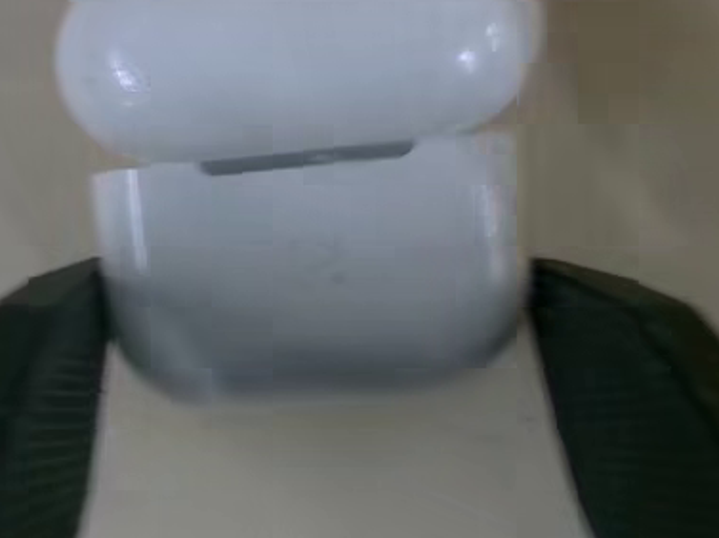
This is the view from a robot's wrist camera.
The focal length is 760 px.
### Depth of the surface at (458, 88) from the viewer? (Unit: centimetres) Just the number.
7.9

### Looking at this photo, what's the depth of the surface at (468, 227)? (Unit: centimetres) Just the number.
8.7

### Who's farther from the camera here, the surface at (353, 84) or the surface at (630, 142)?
surface at (630, 142)

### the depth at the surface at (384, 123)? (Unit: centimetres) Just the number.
8.1

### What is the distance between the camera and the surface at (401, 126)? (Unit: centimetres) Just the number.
8.2

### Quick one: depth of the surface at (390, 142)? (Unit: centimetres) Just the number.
8.4

